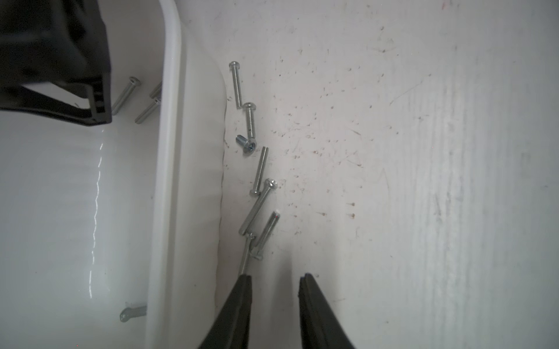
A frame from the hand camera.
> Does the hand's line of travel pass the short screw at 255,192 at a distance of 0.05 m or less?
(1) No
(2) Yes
2
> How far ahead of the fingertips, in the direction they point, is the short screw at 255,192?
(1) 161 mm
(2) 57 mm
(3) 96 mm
2
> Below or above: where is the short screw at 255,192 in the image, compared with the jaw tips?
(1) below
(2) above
2
